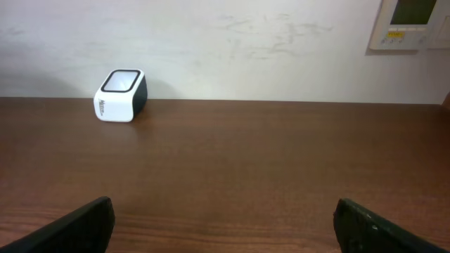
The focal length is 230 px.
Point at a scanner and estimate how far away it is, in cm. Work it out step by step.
Location: (120, 96)
Edges: (94, 95), (147, 95)
Size in the image = 147 - 94 = 53 px
True size ≈ 12.2 cm
Distance = focal length * true size / size in the image = 230 * 12.2 / 53 = 52.9 cm
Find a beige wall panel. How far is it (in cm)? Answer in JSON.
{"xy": [411, 24], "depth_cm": 51.8}
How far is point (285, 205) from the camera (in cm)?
31.2
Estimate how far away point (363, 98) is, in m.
0.62
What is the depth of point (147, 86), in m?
0.62
